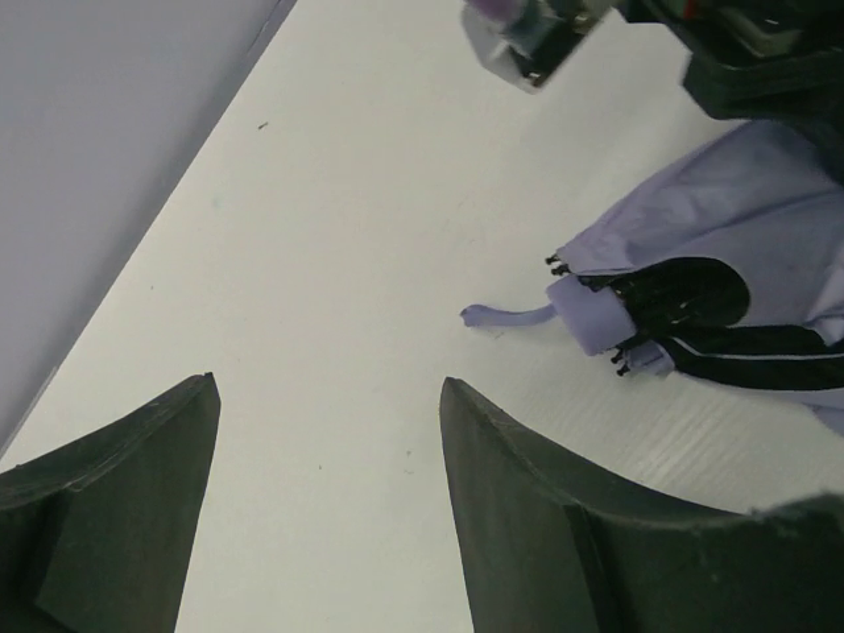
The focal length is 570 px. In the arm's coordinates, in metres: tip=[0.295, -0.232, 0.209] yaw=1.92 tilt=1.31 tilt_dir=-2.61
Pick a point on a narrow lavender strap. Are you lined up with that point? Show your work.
Narrow lavender strap: at (482, 317)
Spot straight below the gripper: (559, 465)
Gap right in the image ≈ -0.036 m
Gap up in the image ≈ 0.092 m
Image right, in the arm's axes = (cos(yaw), sin(yaw)) = (cos(1.92), sin(1.92)) = (-0.342, 0.940)
Image up, in the arm's axes = (-sin(yaw), cos(yaw)) = (-0.940, -0.342)
Move = gap right × image right + gap up × image up = -0.036 × (-0.342, 0.940) + 0.092 × (-0.940, -0.342) = (-0.074, -0.065) m
Goal = tip + move = (0.295, -0.232) + (-0.074, -0.065) = (0.221, -0.297) m
Length of the move = √((-0.074)² + (-0.065)²) = 0.098 m
Lined up (within 0.02 m)? 0.098 ≥ 0.02, so no
